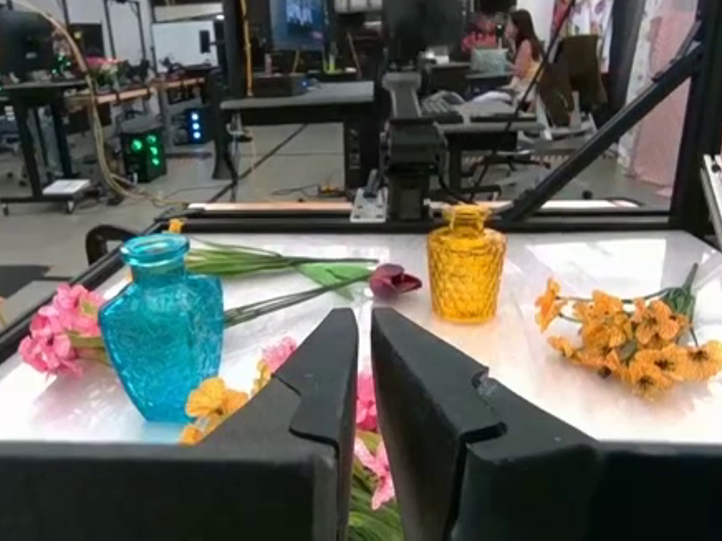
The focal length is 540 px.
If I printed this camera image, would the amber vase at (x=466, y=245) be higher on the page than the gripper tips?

Yes.

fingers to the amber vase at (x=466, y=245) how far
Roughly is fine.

15 in.

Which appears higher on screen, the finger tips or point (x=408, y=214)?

Point (x=408, y=214).

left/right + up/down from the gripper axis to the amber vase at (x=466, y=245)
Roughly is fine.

Right 5 in and down 4 in.

